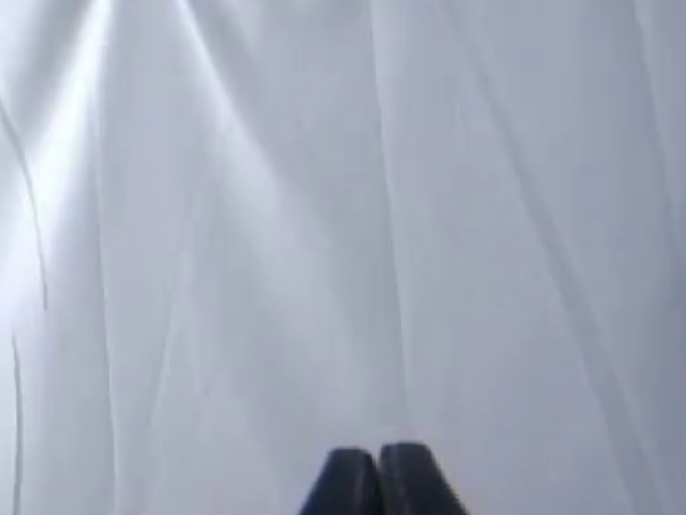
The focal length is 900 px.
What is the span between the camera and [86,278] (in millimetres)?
815

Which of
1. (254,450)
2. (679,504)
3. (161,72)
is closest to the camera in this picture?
(679,504)

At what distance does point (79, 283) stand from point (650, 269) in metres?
0.493

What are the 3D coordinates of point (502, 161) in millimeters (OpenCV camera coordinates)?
(135, -81, 758)

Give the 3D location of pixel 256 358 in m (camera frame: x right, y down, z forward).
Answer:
(-0.074, 0.086, 0.767)

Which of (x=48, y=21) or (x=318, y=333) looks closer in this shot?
(x=318, y=333)

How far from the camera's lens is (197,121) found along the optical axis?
822 mm

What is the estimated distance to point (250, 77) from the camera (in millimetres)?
813

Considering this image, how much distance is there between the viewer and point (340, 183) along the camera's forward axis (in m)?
0.781

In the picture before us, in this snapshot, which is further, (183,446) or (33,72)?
(33,72)

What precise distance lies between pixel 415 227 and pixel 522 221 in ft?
0.295

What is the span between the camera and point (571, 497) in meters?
0.694

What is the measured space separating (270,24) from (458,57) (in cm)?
17.3

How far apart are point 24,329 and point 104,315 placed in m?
0.075

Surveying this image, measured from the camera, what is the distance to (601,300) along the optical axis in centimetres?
72.0

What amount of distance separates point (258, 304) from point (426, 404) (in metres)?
0.169

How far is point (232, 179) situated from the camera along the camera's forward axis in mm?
804

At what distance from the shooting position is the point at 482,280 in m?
0.740

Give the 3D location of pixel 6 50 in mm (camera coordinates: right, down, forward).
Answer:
(-314, -193, 860)

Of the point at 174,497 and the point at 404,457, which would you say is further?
the point at 174,497

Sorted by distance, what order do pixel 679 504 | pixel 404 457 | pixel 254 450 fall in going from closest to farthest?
1. pixel 404 457
2. pixel 679 504
3. pixel 254 450

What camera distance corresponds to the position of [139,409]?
2.560 ft

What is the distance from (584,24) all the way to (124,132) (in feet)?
1.378
